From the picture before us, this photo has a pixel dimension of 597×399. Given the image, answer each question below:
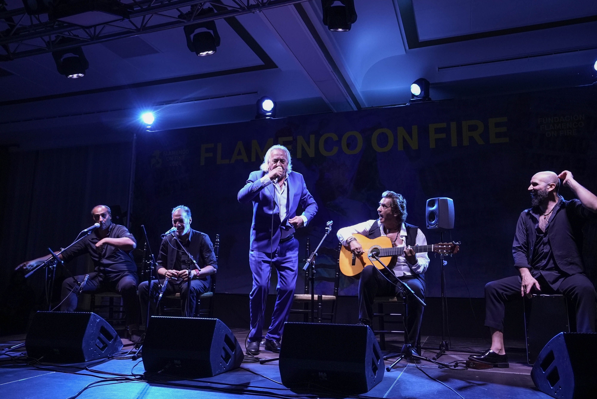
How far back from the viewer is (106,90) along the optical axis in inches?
283

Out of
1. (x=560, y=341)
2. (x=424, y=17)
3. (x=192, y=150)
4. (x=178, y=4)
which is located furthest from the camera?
(x=192, y=150)

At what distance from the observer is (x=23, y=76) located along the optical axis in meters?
6.70

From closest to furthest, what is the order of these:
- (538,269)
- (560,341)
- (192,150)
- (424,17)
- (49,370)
(560,341)
(49,370)
(538,269)
(424,17)
(192,150)

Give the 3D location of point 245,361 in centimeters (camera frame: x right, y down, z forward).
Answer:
(-40, 122, 342)

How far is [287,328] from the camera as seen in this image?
8.70ft

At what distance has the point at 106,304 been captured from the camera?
677cm

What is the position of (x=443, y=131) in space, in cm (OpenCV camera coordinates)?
(177, -83, 558)

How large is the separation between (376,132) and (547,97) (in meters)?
1.99

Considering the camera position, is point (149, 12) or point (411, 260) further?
point (149, 12)

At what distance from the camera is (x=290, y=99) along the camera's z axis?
22.0 feet

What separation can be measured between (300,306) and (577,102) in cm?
409

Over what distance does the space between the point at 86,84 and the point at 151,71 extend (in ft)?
3.90

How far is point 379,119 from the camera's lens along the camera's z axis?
231 inches

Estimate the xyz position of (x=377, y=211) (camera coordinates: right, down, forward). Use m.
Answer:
(0.96, 0.15, 5.55)

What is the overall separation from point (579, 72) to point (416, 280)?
378 centimetres

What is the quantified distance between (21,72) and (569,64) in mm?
7392

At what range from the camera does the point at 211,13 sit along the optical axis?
4.62 meters

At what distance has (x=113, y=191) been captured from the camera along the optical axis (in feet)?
26.0

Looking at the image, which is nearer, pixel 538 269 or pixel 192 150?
pixel 538 269

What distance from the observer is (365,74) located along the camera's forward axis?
20.9 feet

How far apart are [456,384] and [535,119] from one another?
369 centimetres

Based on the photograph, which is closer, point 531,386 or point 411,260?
point 531,386
